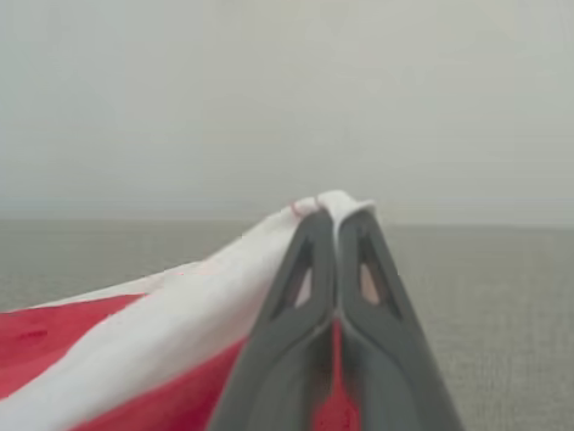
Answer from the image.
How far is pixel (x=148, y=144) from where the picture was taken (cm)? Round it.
62 cm

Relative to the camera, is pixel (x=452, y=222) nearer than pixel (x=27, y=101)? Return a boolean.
true

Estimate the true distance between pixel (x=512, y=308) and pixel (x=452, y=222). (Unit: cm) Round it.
26 cm

